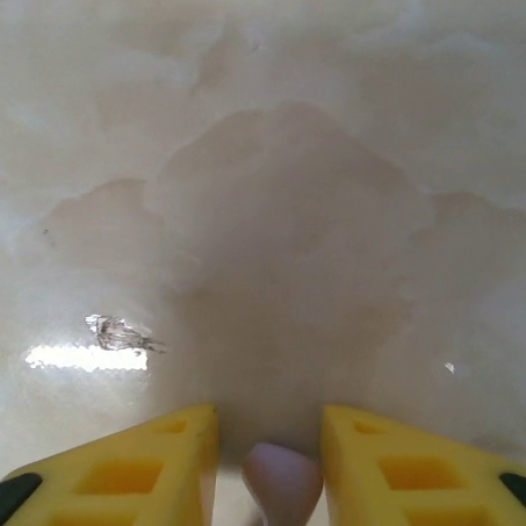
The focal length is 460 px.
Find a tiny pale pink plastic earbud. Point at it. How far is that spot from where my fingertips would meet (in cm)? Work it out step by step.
Where the fingertips would meet: at (271, 425), depth ≈ 9.3 cm
Tiny pale pink plastic earbud: at (282, 480), depth ≈ 8.7 cm
Ahead = object depth - fingertip depth = 8.7 - 9.3 = -0.6 cm
Right of the fingertips ≈ 0.2 cm
Down from the fingertips ≈ 0.8 cm
Total distance = √(ahead² + right² + down²) = √((-0.6)² + 0.2² + 0.8²) = 1.0 cm
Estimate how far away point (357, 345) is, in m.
0.087
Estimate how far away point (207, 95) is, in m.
0.077
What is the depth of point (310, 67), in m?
0.075
